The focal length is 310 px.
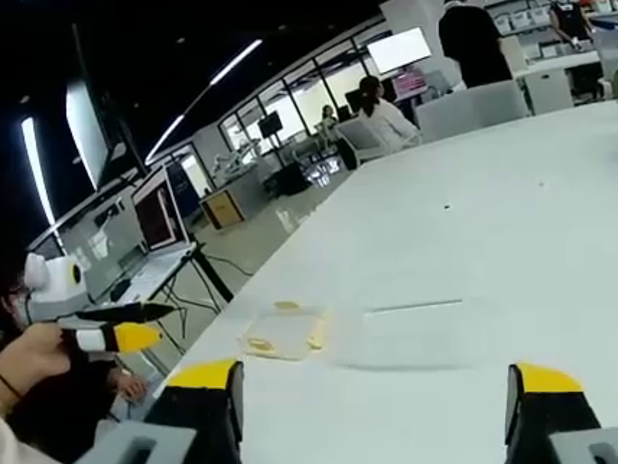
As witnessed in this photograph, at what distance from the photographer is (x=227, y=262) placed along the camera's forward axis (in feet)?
12.16

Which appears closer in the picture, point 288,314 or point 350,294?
point 350,294

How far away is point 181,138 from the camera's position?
5.83m

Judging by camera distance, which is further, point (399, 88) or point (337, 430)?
point (399, 88)

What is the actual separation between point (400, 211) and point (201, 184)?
19.243ft

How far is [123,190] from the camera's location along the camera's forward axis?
5657 millimetres

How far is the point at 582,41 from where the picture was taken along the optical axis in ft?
6.53

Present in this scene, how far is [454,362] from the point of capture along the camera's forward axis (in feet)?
0.95

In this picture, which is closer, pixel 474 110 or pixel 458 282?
pixel 458 282

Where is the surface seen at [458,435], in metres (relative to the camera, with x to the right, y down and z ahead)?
(0.127, 0.194, 0.212)

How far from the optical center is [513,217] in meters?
0.44

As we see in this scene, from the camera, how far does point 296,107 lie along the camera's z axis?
5645 mm

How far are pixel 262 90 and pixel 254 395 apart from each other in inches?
236.86

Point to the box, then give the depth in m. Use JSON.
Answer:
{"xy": [280, 333], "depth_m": 0.521}

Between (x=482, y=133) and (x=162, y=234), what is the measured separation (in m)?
1.15

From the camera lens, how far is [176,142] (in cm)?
584.4

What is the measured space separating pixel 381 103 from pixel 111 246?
18.265ft

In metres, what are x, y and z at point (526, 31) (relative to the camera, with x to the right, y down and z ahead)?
(3.157, -3.152, 3.007)
